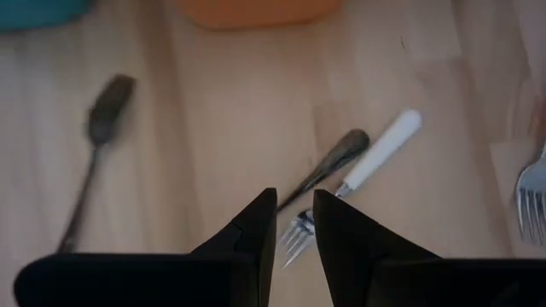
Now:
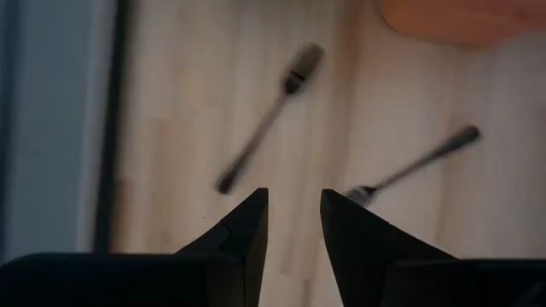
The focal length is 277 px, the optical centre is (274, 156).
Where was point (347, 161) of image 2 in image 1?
[198, 210]
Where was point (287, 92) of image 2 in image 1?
[97, 142]
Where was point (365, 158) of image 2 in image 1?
[220, 199]
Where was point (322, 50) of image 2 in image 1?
[133, 80]
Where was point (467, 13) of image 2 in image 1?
out of view
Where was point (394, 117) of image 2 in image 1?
[243, 135]
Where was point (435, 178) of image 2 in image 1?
hidden
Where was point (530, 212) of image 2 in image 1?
[460, 213]
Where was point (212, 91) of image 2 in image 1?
[11, 167]
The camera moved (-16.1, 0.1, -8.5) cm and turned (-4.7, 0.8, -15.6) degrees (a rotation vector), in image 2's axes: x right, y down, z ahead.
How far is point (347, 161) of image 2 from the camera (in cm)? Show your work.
Same point in image 1: (198, 210)
Lens distortion: small
With the camera's turn undone = (198, 210) rotated by (4.7, -0.8, 15.6) degrees = (186, 164)
Parallax in x = 186 - 347 = -161 px
Pixels from centre = 186 - 274 = -88 px
Depth = (focal length · move right - pixels from centre · move ahead) / parallax = (277 · (-16.1) - (-88) · (-8.5)) / (-161) = (-4459.7 - 748) / (-161) = -5207.7 / (-161) = 32.3 cm
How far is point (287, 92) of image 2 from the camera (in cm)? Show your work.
Same point in image 1: (97, 142)
Lens distortion: small
With the camera's turn undone = (97, 142) rotated by (4.7, -0.8, 15.6) degrees = (103, 70)
Parallax in x = 103 - 287 = -184 px
Pixels from centre = 103 - 274 = -171 px
Depth = (focal length · move right - pixels from centre · move ahead) / parallax = (277 · (-16.1) - (-171) · (-8.5)) / (-184) = (-4459.7 - 1453.5) / (-184) = -5913.2 / (-184) = 32.1 cm
